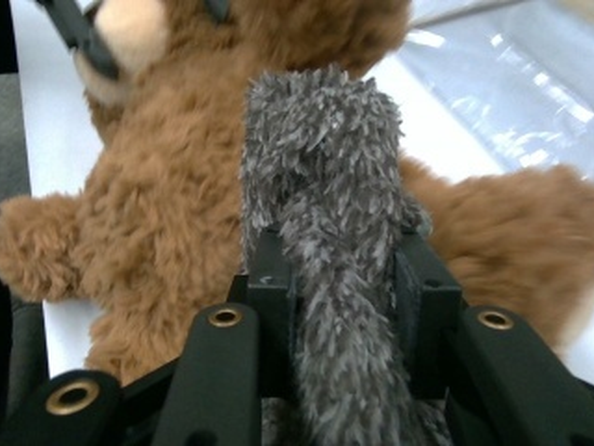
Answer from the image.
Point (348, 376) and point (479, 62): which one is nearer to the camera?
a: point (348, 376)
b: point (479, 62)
a
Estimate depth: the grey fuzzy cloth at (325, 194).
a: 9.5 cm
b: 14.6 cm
a
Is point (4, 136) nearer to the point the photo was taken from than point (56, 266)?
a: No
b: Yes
a
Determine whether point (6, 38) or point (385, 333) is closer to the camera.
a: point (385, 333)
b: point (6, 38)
a
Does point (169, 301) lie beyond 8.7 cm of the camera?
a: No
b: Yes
b
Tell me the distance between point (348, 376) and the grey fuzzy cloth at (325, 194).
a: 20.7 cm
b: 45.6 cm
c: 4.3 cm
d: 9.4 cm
c
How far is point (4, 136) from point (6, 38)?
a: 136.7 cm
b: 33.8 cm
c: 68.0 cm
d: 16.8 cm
b
